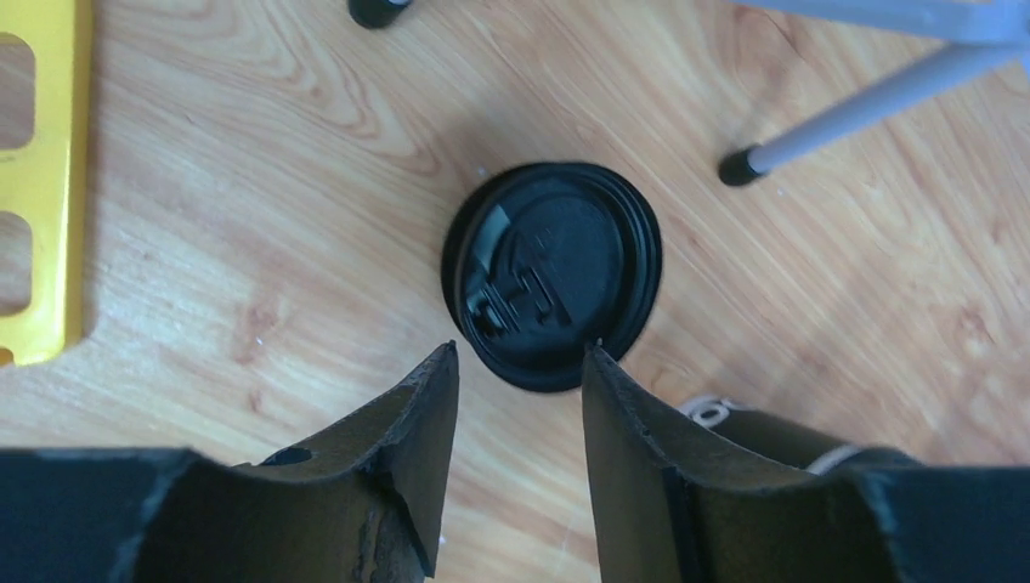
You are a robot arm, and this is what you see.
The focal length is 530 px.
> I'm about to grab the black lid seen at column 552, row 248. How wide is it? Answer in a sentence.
The span of the black lid seen at column 552, row 248 from edge to edge is 9 cm.
